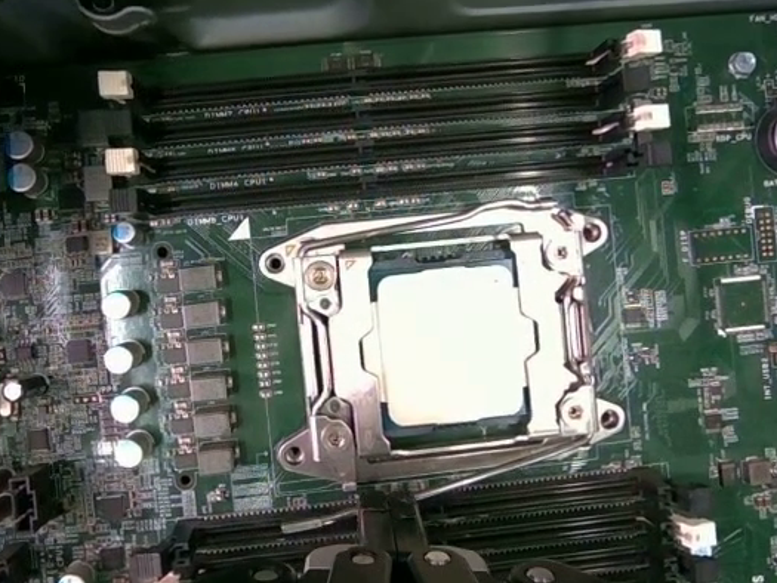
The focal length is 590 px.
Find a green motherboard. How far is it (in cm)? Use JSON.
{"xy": [702, 277], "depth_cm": 17.6}
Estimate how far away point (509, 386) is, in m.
0.165
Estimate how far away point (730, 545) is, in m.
0.176
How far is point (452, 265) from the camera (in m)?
0.165
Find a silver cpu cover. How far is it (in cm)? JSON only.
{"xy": [474, 336], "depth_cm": 16.5}
